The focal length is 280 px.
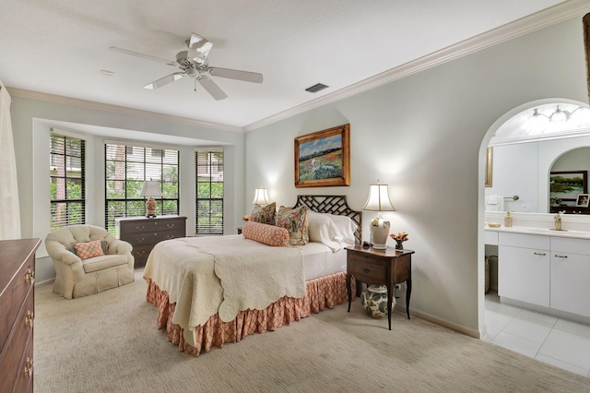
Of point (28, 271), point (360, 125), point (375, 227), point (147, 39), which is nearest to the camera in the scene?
point (28, 271)

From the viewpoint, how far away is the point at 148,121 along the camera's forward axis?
513 centimetres

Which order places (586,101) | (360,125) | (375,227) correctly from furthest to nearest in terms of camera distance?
(360,125) > (375,227) > (586,101)

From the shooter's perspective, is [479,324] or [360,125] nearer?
[479,324]

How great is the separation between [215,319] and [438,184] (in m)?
2.64

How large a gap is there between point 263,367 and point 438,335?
1743 millimetres

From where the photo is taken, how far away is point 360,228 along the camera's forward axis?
389 cm

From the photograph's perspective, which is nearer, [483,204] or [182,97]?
[483,204]

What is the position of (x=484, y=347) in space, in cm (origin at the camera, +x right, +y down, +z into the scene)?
(172, 137, 258)

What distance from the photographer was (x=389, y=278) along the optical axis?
2877 millimetres

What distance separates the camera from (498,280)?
12.1 feet

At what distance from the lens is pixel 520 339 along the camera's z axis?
273cm

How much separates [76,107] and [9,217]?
6.24ft

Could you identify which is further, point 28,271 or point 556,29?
point 556,29

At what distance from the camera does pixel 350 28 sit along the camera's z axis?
8.25ft

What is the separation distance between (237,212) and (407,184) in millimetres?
4017

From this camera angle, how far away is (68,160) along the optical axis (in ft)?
16.3

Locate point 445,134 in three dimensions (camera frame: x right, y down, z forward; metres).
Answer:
(1.59, -0.66, 3.00)

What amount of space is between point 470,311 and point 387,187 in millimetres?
1523

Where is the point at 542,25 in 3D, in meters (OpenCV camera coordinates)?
(2.06, -1.42, 2.36)

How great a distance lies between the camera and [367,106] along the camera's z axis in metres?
3.77

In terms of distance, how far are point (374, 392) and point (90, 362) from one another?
2287 mm

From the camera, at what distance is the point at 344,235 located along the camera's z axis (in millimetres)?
3752
